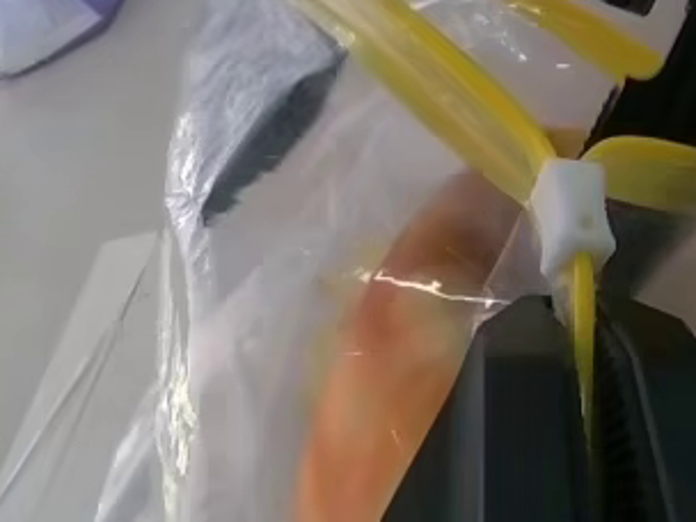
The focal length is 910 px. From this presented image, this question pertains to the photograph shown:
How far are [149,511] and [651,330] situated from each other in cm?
18.7

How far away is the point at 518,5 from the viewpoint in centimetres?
19.6

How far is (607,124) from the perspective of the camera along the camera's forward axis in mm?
142

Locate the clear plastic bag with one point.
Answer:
[243,388]

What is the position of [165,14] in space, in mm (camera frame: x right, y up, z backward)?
(-86, 117, -447)

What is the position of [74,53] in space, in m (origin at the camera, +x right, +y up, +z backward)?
(-0.140, 0.107, -0.493)

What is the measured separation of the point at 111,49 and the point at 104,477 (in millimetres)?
265

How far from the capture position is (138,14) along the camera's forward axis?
1.540 feet

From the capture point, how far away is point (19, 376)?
327 mm

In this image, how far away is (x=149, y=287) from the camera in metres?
0.31

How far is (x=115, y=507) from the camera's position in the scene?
250mm

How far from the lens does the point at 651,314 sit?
8.2cm

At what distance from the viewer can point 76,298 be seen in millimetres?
334
